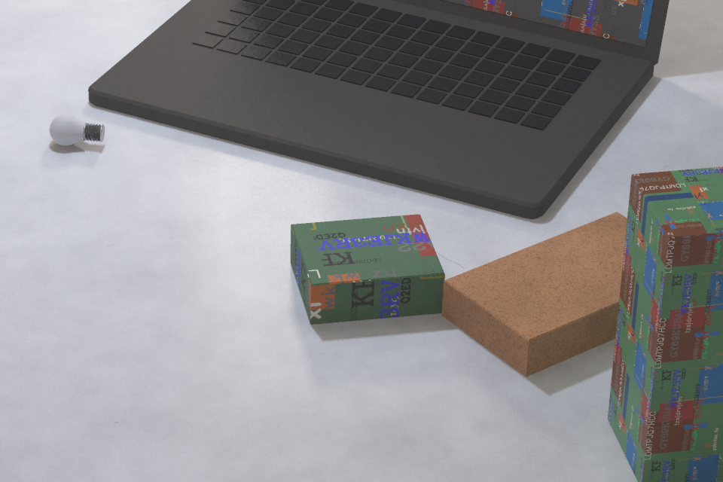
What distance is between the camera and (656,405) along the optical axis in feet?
4.54

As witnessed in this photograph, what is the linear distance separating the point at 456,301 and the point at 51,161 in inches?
12.45

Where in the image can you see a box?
(544, 297)

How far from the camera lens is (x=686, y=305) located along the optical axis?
135.2cm

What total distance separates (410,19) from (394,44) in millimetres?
40

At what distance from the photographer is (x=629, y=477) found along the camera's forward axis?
4.667 feet

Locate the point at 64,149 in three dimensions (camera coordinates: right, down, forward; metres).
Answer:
(-0.196, -0.060, 1.707)

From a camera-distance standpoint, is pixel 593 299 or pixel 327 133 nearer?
pixel 593 299

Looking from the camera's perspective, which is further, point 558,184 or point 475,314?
point 558,184

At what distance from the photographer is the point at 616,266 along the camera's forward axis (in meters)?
1.56

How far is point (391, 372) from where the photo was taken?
1501 millimetres

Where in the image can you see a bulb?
(74, 130)

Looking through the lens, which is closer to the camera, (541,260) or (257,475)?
(257,475)

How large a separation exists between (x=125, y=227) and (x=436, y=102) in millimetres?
249

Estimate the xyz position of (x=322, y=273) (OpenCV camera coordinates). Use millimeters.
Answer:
(-23, 19, 1536)

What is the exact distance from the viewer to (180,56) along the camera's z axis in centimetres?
179.5

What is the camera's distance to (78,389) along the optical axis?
1.48 meters

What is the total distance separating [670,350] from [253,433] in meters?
0.24

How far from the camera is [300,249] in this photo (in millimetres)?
1557
